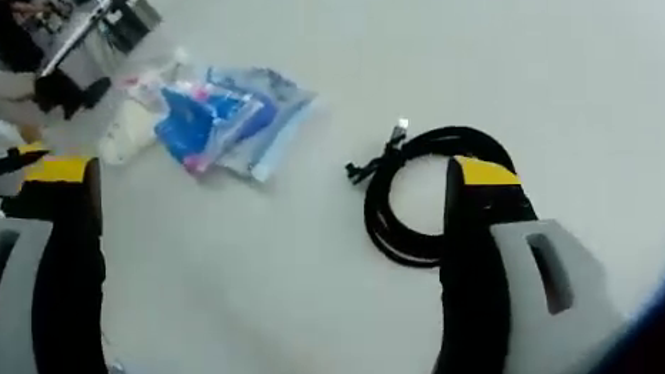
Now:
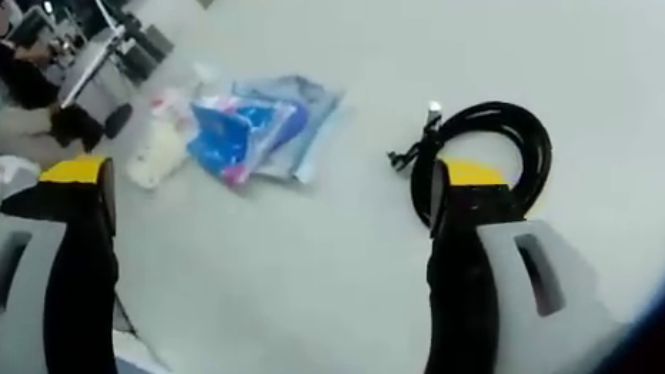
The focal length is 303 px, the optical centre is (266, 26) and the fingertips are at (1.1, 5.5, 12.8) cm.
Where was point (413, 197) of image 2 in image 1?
[365, 211]
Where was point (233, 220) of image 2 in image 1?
[194, 208]
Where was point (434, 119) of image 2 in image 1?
[398, 136]
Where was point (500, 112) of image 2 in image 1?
[459, 137]
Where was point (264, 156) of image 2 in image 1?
[225, 148]
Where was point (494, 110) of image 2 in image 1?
[454, 136]
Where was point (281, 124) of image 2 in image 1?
[246, 119]
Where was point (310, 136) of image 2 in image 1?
[272, 134]
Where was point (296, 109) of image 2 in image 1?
[263, 105]
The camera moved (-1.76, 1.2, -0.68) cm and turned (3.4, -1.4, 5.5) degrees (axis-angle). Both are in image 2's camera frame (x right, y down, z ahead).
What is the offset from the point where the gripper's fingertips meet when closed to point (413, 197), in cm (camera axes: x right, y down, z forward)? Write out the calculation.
Match in image 1: (365, 211)
Lens distortion: large, but it mostly cancels out here
With the camera's turn undone = (365, 211) rotated by (-3.4, 1.4, -5.5) degrees = (396, 227)
Parallax in y = 227 - 197 = 30 px
Pixels from centre = 227 - 26 = 201 px
Depth = (focal length × move down - pixels from centre × move ahead) / parallax = (303 × 1.2 - 201 × (-0.68)) / 30 = (363.6 - (-136.68)) / 30 = 500.28 / 30 = 16.7 cm
Right of the camera ≈ 10.1 cm
Down from the camera ≈ 11.9 cm
Offset = (right, down, depth) - fingertips = (10.1, 11.9, 16.7) - (1.1, 5.5, 12.8) = (9.0, 6.4, 3.9) cm
If I closed now, would that point be between the fingertips? no
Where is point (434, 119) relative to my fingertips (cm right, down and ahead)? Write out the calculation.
Match in image 1: (398, 136)
Lens distortion: too large to triangulate
Depth by eye ≈ 19.9 cm
Right of the camera ≈ 12.9 cm
Down from the camera ≈ 7.1 cm
Offset = (right, down, depth) - fingertips = (12.9, 7.1, 19.9) - (1.1, 5.5, 12.8) = (11.8, 1.6, 7.1) cm
If I closed now, would that point be between the fingertips? no
